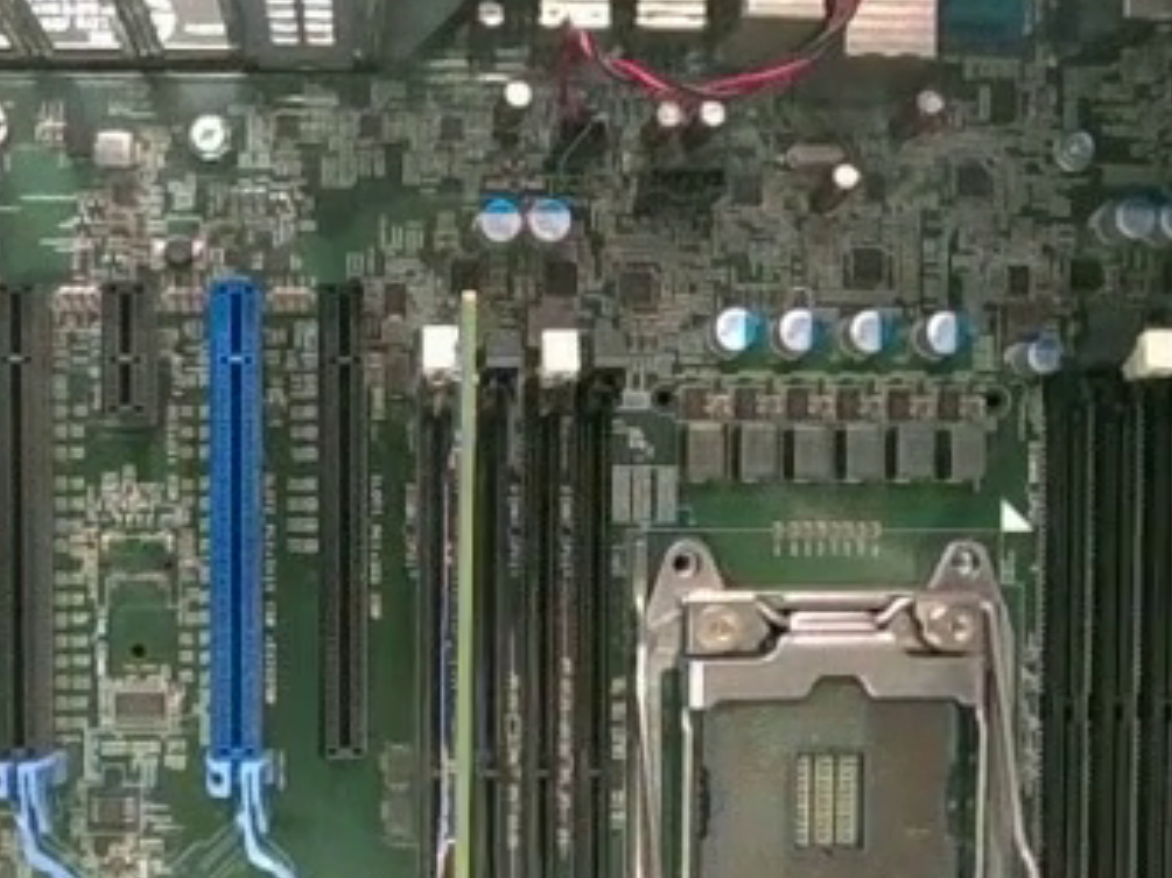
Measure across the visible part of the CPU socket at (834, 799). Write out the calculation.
Physical size ≈ 7.7 cm
Opposite edges: (634, 799), (1019, 799)
Apparent size = 1019 - 634 = 385 px
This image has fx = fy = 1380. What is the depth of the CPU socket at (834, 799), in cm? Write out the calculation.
Depth = focal length × physical size / apparent size = 1380 × 7.7 / 385 = 27.6 cm
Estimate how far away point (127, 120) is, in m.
0.27
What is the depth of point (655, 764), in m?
0.27
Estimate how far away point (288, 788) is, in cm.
27.0
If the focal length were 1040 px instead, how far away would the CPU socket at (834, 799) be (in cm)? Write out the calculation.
Depth = focal length × physical size / apparent size = 1040 × 7.7 / 385 = 20.8 cm
